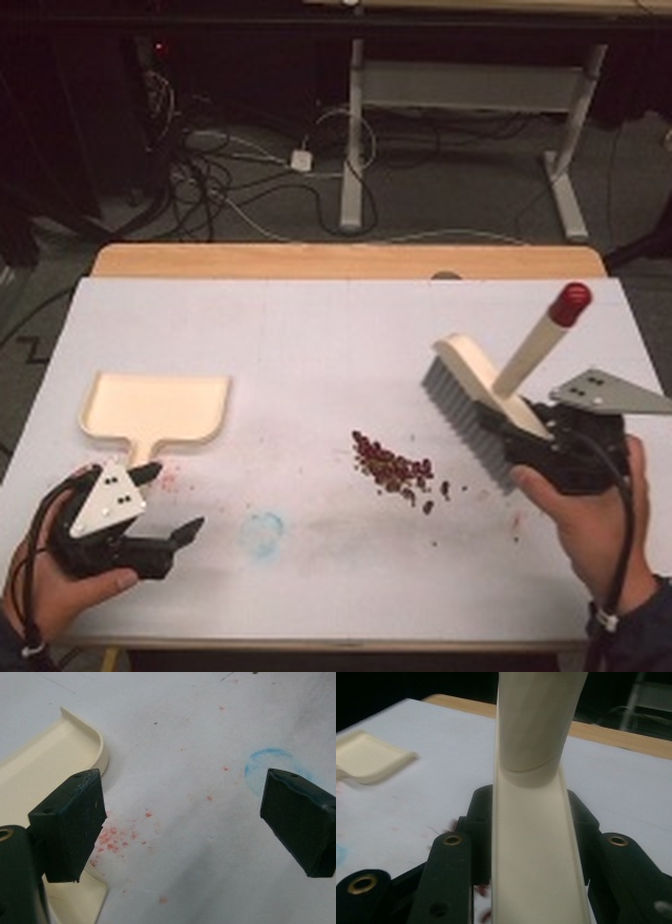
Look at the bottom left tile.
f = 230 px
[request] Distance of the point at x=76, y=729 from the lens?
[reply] About 0.220 m from the camera.
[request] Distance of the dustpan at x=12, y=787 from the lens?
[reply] About 0.198 m from the camera.
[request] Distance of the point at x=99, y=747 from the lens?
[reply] About 0.198 m from the camera.
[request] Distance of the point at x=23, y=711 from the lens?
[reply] About 0.262 m from the camera.
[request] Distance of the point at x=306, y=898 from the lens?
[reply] About 0.122 m from the camera.
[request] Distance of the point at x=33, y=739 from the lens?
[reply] About 0.226 m from the camera.
